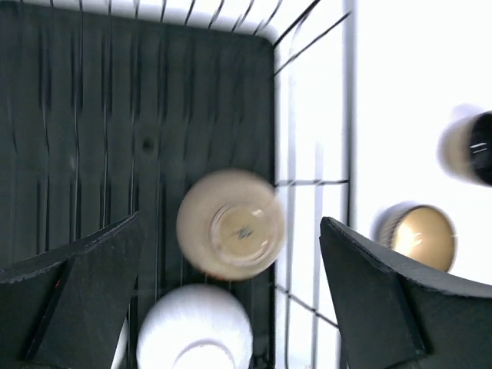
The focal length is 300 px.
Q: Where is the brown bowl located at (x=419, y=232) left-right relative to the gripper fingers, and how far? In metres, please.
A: Right 0.265 metres
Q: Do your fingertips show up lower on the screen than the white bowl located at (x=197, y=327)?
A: No
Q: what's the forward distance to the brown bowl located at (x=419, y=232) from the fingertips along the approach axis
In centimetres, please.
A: 15.3 centimetres
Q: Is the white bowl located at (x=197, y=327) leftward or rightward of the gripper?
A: Left
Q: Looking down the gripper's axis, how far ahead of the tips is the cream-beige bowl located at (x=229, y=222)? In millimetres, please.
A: 64 millimetres
